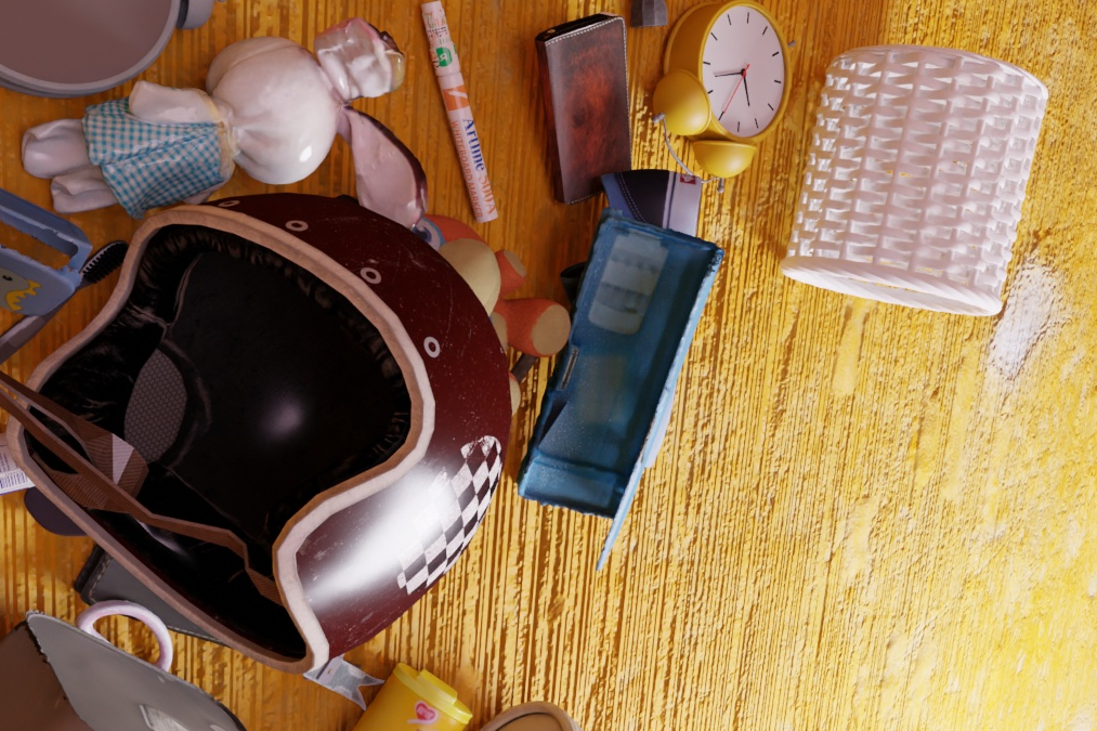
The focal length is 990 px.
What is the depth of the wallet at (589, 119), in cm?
71.5
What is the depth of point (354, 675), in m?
0.68
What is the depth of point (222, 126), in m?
0.50
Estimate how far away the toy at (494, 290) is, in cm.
64.6
